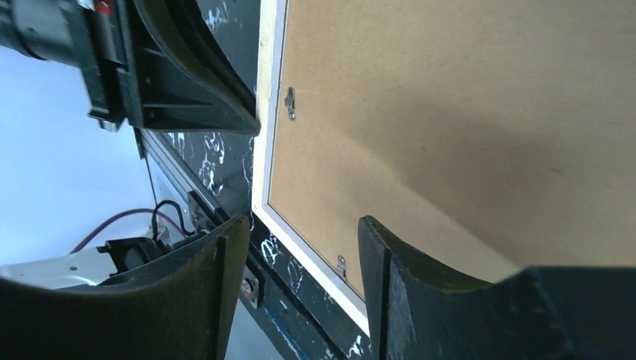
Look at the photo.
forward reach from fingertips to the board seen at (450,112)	3.5 cm
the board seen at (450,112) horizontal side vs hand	Right
